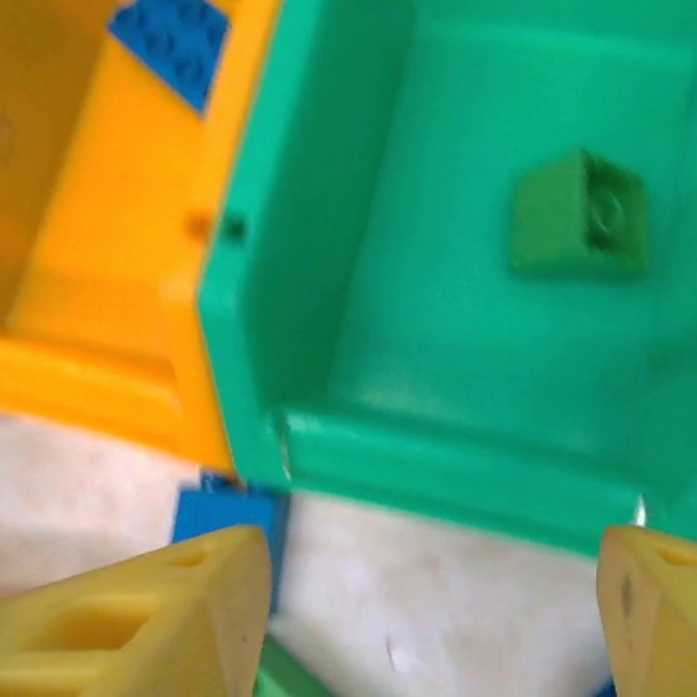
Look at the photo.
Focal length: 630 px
Q: If pixel rows were numbered from the bottom of the photo upward, which of the blue brick at 171,29 or the green lego at 581,208 would sit on a higher-numbered row?
A: the blue brick
Q: If a hand at the photo's centre retreats from the blue brick at 171,29, does it go right or left?
A: right
